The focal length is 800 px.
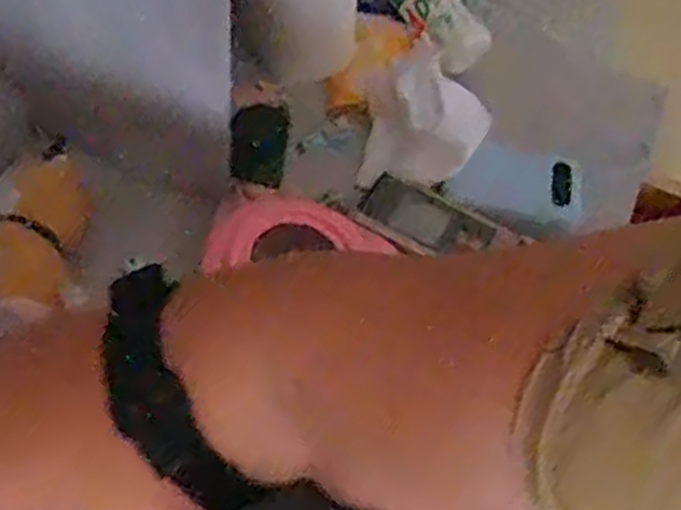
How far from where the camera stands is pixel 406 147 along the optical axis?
644 millimetres

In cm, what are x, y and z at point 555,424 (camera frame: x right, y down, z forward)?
(4.9, 3.9, 18.7)

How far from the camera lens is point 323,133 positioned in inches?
27.09

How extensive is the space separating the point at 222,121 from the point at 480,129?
0.651 ft

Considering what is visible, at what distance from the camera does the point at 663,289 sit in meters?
0.180

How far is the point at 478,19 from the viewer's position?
0.732 metres

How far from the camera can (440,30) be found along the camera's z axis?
0.742m

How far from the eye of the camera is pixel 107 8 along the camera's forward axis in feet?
1.765

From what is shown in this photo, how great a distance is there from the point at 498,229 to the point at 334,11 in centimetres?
25.6

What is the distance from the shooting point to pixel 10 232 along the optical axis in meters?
0.545

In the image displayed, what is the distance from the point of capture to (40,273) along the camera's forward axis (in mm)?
549

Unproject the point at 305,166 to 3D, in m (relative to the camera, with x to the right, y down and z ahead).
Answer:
(-0.031, -0.075, 0.692)

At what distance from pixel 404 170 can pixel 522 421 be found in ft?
1.536

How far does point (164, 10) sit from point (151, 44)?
0.100ft

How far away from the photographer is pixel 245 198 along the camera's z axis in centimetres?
61.9

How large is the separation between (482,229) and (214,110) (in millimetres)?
214

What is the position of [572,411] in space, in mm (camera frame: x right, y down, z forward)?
(52, 36, 184)

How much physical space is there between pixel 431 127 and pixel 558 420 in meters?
0.468
